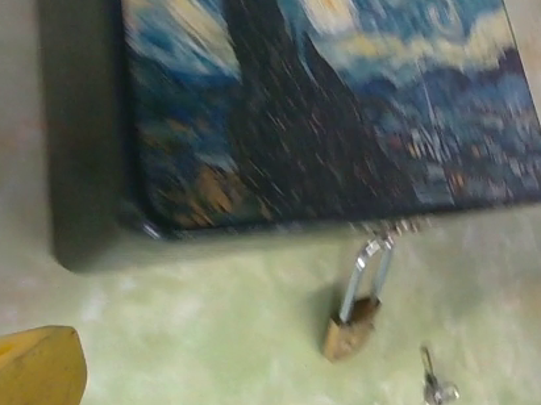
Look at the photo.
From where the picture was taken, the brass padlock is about 245 mm away.
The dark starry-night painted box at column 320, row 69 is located 117 mm from the end effector's fingertips.
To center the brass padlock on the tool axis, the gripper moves 5 mm right and 117 mm down.
